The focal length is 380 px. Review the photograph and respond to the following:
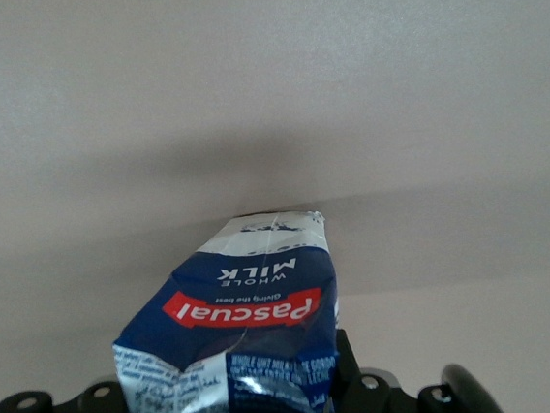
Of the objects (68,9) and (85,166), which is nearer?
(68,9)

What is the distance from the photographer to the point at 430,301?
30.7 cm

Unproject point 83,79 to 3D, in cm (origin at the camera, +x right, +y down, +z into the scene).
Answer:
(-13.7, -9.1, 26.8)

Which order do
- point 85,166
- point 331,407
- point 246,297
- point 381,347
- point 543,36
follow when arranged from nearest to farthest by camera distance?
point 331,407 < point 246,297 < point 543,36 < point 85,166 < point 381,347

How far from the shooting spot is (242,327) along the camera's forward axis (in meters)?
0.12

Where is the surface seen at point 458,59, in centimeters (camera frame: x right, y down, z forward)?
(12.4, -9.9, 25.1)

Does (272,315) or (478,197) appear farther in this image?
(478,197)

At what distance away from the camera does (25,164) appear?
0.29 m

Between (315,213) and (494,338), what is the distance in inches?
7.67

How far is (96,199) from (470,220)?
0.955 feet

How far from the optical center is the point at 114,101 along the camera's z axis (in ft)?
0.89

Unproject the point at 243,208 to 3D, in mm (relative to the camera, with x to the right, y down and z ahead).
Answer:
(-24, 2, 291)

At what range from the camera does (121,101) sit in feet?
0.89

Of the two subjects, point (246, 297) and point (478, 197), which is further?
point (478, 197)

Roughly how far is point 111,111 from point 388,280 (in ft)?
0.82

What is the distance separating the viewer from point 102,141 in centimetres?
28.1

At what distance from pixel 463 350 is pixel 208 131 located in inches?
11.06

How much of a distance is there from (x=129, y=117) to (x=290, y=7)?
0.14 meters

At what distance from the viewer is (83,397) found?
4.08 inches

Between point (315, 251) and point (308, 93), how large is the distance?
5.21 inches

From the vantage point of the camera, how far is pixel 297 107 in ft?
0.87

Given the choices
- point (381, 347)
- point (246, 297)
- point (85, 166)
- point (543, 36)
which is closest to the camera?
point (246, 297)

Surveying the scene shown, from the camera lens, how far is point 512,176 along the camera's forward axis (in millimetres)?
273
